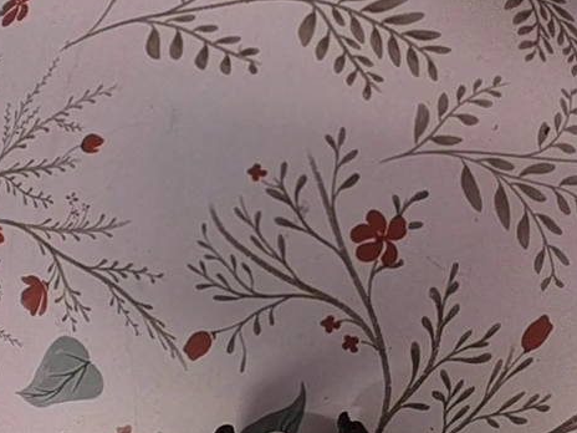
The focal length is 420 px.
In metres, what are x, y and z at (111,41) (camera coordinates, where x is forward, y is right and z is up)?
(0.109, -0.051, 0.051)

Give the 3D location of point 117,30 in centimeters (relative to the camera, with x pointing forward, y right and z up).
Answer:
(10.9, -5.0, 5.4)

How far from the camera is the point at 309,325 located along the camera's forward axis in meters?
0.097

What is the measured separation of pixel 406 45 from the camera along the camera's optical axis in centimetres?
9.9

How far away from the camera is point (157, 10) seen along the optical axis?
10.8 cm

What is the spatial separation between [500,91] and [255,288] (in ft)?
0.257

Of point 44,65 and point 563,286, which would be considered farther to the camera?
point 44,65

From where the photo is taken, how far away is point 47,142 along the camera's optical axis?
10.9 centimetres

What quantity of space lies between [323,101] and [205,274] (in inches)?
1.99

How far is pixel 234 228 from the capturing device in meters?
0.100

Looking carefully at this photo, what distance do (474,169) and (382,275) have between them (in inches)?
1.33

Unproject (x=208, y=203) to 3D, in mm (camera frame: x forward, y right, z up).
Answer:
(102, -19, 3)

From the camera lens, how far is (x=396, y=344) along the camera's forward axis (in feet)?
0.309

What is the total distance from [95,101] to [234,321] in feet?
0.234

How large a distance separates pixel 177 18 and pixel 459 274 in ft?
0.327

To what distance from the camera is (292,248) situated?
0.323 feet

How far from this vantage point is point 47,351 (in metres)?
0.104

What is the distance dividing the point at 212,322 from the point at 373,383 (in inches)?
1.64

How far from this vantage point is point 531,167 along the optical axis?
9.3 centimetres
